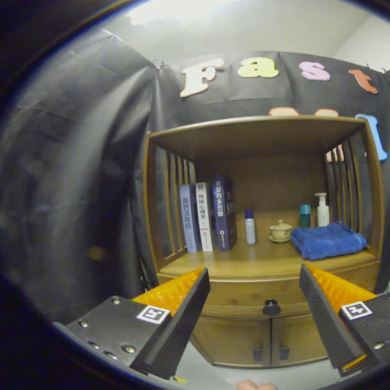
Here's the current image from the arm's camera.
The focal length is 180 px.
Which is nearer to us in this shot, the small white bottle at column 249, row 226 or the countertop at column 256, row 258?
Going with the countertop.

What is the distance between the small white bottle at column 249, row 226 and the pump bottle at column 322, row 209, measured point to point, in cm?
Around 34.9 centimeters, point to point.

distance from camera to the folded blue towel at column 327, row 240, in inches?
The depth is 16.8 inches.

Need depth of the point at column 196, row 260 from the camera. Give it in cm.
The point at column 196, row 260 sits about 60.0 centimeters away.

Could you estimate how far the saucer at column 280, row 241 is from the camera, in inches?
Maybe 26.7 inches.

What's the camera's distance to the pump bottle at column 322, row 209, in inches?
It's about 25.4 inches away.

